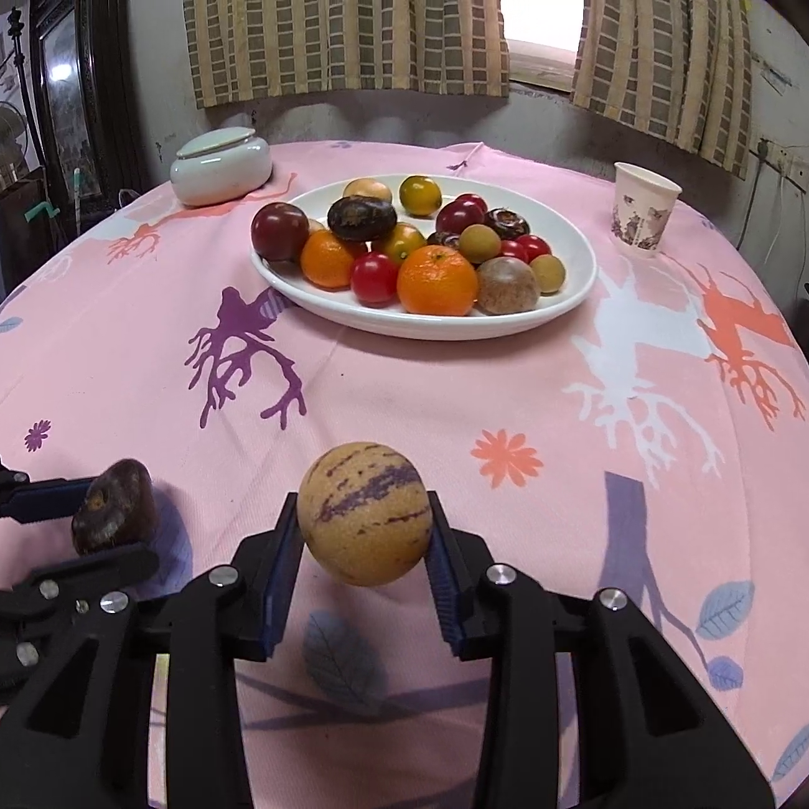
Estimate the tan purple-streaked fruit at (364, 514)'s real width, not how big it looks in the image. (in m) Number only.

0.036

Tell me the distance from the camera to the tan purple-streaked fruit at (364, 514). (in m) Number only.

0.092

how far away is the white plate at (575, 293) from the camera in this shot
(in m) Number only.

0.201

